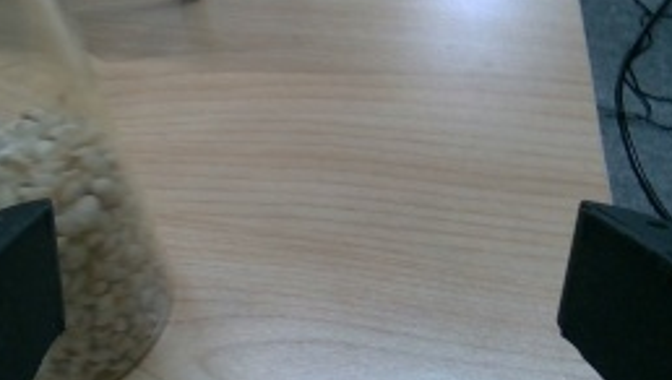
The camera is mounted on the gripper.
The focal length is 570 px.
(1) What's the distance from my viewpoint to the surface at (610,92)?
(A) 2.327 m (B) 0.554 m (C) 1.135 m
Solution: (C)
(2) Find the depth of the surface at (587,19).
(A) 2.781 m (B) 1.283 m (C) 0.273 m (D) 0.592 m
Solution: (B)
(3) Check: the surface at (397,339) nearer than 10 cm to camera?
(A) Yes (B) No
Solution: (B)
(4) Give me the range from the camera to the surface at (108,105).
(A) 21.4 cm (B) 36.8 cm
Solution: (A)
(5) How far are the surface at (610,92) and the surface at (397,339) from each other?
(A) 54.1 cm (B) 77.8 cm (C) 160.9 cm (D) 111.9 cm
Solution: (D)
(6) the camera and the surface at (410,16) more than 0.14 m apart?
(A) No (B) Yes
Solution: (B)
